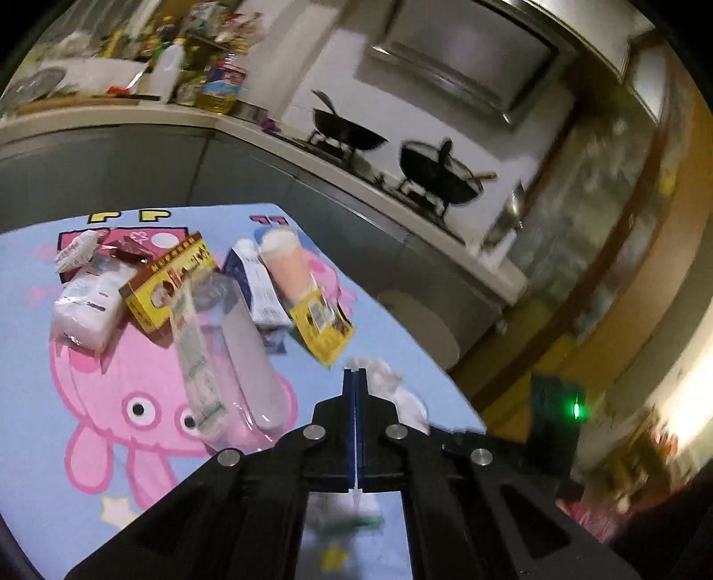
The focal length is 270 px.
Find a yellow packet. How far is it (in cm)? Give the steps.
Location: (325, 329)
Endpoints: (301, 301), (342, 351)
Apparent size = sqrt((342 - 301)**2 + (351 - 301)**2) = 65 px
Real size ~ 8.2 cm
Distance = focal length * real size / apparent size = 270 * 8.2 / 65 = 34.1 cm
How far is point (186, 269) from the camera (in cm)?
24.3
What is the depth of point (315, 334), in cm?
32.7
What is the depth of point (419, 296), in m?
0.795
